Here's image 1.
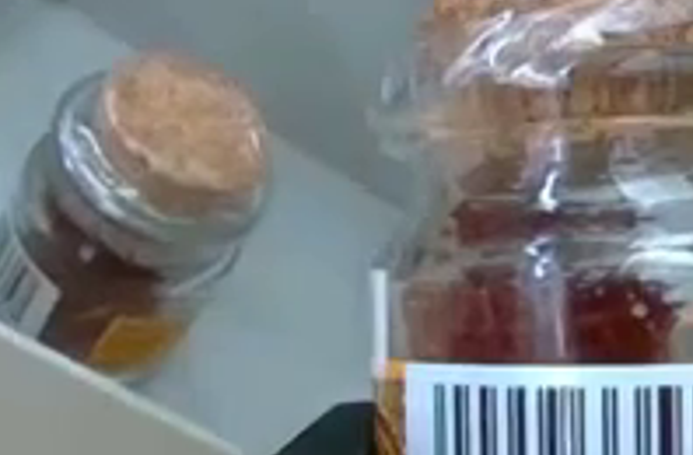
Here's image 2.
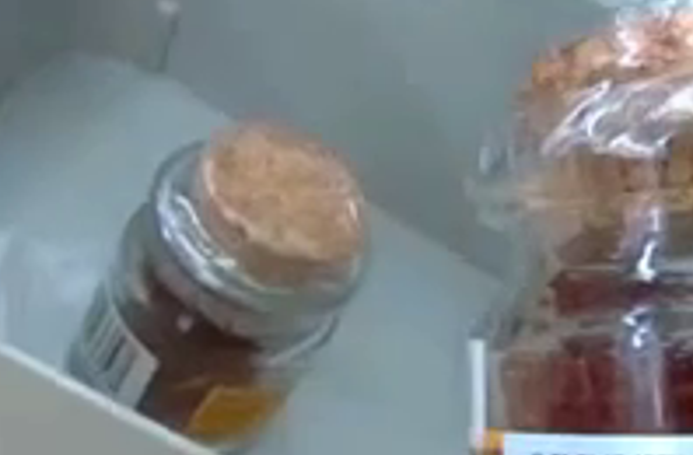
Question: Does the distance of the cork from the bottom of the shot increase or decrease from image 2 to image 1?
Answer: increase

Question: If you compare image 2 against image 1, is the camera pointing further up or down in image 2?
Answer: up

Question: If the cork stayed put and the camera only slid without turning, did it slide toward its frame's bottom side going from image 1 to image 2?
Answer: no

